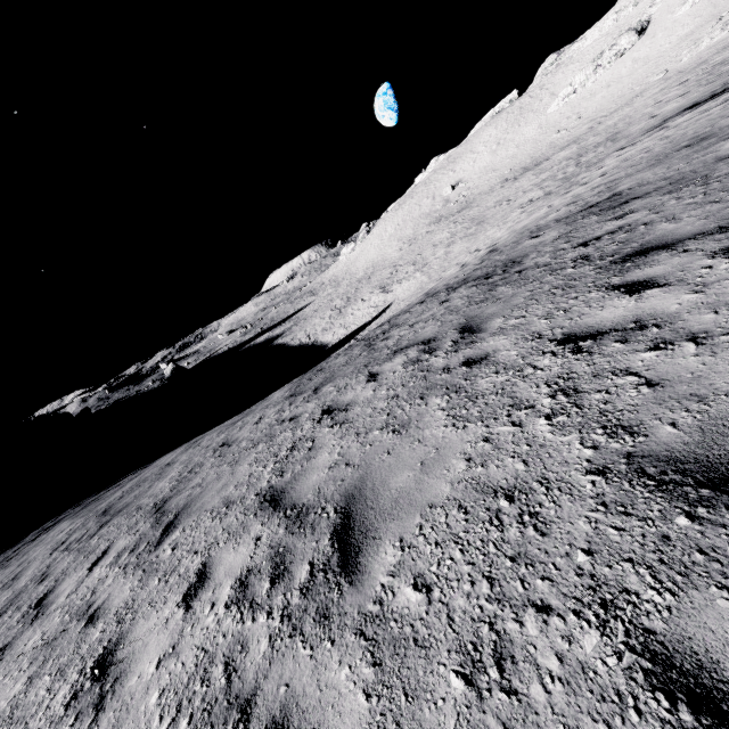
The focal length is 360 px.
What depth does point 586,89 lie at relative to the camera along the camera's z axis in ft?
167

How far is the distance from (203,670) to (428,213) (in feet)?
235

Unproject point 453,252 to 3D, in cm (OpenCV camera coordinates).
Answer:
(888, -1114, 3619)

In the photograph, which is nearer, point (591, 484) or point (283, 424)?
point (591, 484)

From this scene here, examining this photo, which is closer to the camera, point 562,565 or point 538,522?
point 562,565

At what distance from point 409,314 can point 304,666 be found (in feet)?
34.5

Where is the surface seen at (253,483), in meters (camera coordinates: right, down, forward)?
(-1.67, 1.79, 5.48)

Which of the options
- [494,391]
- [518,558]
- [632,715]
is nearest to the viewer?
[632,715]

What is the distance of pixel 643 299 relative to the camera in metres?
3.85

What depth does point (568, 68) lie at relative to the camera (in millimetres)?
58531

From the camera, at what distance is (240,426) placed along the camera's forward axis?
10.2 m

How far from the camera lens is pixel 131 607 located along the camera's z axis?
166 inches

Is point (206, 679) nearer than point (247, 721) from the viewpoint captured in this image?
No

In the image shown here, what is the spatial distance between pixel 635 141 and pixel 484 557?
85.7ft

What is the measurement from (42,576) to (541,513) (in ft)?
32.4

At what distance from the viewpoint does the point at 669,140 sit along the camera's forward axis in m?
12.9

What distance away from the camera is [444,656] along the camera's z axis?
74.8 inches

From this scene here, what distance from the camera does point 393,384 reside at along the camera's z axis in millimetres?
5824

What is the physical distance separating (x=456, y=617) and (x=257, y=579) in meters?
2.03

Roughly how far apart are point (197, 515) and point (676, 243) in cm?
756

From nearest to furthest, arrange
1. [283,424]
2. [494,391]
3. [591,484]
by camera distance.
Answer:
[591,484] < [494,391] < [283,424]

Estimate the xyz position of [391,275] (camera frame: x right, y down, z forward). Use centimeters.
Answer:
(369, -1233, 5028)

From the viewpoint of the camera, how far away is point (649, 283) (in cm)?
405
